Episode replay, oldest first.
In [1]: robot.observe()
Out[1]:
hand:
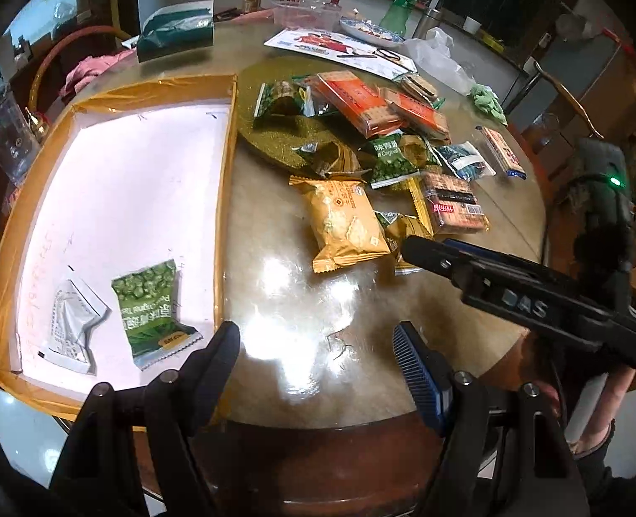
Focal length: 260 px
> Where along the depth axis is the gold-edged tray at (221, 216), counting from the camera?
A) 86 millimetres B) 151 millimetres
B
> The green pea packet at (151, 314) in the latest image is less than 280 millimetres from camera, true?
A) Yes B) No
A
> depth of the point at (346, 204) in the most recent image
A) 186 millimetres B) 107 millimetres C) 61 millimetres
A
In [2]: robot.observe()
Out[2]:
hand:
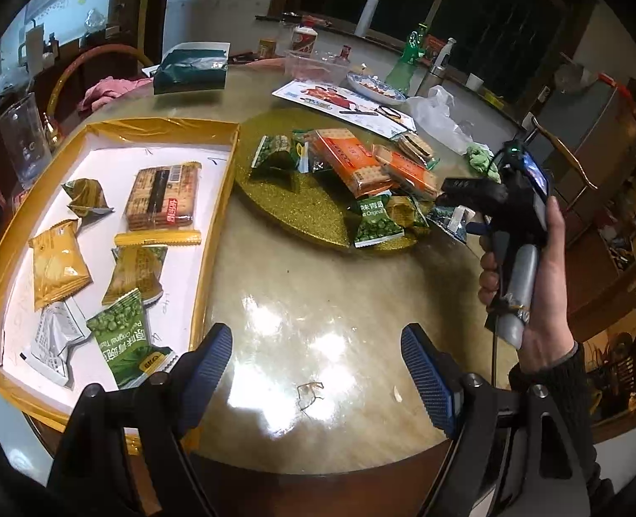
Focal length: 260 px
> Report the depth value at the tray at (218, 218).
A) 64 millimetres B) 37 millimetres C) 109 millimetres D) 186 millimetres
D
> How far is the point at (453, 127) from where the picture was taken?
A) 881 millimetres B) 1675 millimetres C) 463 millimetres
C
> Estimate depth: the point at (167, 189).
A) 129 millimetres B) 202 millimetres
B
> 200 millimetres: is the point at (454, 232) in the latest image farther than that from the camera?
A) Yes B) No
A
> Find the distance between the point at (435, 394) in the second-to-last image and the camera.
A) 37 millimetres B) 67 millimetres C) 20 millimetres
B
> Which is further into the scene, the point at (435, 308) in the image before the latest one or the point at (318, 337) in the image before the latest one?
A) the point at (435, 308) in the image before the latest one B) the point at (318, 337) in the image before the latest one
A
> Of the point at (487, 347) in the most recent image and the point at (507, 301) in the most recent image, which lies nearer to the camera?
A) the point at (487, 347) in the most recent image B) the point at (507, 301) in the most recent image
B
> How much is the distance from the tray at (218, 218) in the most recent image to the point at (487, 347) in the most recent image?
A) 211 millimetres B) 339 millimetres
B
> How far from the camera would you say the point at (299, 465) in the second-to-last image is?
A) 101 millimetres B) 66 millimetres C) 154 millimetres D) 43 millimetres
C
